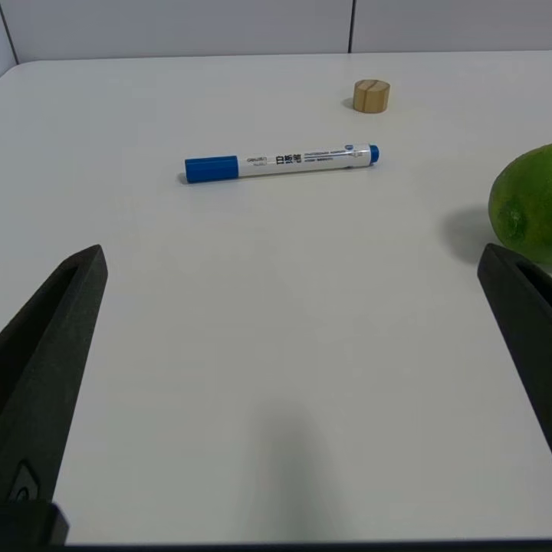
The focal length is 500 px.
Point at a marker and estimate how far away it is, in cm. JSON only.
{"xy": [348, 156], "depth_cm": 36.3}
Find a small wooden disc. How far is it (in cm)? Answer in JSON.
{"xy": [372, 90], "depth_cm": 44.0}
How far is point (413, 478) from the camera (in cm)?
19.2
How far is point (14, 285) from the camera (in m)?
0.28
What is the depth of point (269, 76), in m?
0.53
